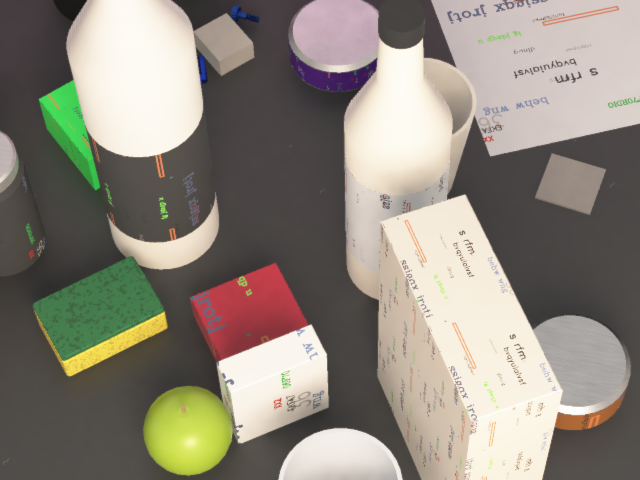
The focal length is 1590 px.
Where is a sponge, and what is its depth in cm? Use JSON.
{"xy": [100, 315], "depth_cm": 121.4}
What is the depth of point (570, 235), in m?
1.281
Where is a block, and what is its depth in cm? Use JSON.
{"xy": [223, 44], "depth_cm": 136.9}
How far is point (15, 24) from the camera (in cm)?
141.2
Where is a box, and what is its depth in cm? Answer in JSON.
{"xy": [460, 351], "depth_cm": 97.8}
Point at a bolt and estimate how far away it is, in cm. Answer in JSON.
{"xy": [242, 15], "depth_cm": 139.9}
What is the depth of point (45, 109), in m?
1.312
